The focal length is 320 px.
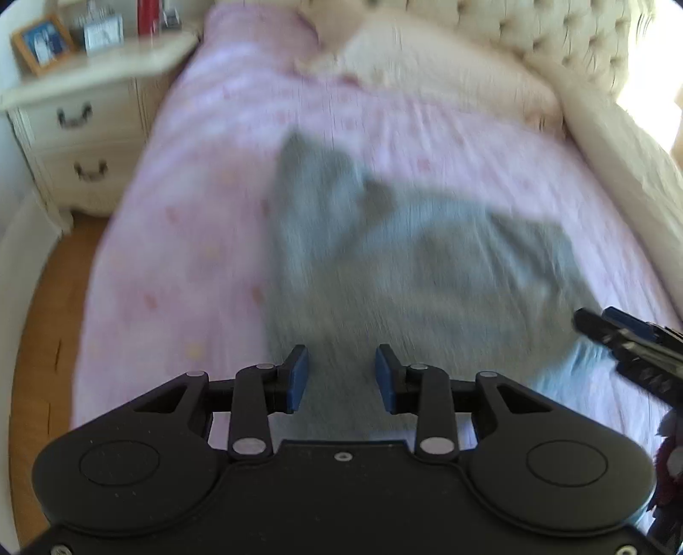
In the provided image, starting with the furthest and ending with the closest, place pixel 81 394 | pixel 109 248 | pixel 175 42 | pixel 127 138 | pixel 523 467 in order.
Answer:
1. pixel 127 138
2. pixel 175 42
3. pixel 109 248
4. pixel 81 394
5. pixel 523 467

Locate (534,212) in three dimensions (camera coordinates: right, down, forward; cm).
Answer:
(25.5, -8.8, 36.9)

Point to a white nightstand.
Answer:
(81, 111)

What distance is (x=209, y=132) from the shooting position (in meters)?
0.32

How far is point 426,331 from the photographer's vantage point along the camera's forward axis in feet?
0.61

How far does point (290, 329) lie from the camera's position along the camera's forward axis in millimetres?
176

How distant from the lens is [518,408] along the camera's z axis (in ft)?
0.25

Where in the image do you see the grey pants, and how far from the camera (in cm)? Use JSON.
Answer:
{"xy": [384, 265], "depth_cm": 21.0}

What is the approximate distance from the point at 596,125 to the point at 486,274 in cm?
66.9

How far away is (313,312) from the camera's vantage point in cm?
18.4

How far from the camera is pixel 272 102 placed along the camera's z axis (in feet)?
1.26

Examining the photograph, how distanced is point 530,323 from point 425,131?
0.33m

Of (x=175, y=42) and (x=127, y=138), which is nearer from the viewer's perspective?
(x=175, y=42)

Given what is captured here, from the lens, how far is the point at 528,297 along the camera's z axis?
21.8cm

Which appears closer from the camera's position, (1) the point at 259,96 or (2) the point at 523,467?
(2) the point at 523,467

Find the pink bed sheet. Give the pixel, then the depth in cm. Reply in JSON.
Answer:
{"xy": [192, 239], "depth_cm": 24.3}

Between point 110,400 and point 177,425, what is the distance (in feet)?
0.52

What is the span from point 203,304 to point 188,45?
677 millimetres

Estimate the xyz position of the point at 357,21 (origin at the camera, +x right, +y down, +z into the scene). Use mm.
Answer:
(25, -470, 443)

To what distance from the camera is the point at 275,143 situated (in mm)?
330
